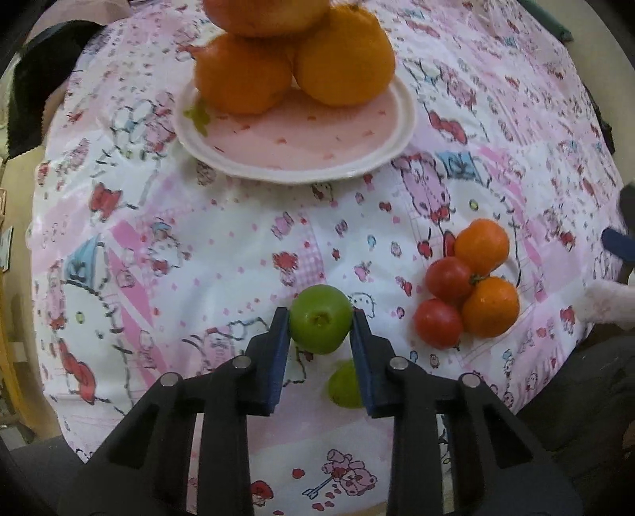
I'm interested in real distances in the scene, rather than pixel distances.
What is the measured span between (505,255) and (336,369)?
139mm

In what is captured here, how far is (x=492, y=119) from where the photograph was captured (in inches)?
8.07

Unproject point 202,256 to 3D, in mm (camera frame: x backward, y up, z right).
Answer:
(-143, -1, -74)

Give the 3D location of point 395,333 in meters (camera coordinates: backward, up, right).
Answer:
(-0.146, -0.051, 0.049)

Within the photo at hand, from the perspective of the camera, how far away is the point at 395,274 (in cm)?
15.9

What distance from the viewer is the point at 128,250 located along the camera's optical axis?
13.1 centimetres

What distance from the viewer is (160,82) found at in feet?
0.557

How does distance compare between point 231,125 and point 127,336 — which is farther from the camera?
point 231,125

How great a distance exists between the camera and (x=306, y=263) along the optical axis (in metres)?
0.151

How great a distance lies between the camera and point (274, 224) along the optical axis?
15.3 centimetres

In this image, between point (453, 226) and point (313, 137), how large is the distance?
0.429 ft

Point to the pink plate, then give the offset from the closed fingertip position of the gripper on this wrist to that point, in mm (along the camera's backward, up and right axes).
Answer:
(302, 159), offset (-37, 103, -12)

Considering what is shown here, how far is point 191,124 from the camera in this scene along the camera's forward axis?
0.486 feet

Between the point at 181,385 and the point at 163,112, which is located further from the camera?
the point at 163,112

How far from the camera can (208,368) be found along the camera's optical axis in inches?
4.94

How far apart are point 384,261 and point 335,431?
11.6 cm

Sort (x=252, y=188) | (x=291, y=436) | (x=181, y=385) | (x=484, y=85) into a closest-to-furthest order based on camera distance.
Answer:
(x=181, y=385) → (x=291, y=436) → (x=252, y=188) → (x=484, y=85)

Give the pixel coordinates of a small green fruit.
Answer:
(321, 318)

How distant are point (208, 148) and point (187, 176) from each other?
0.026 meters
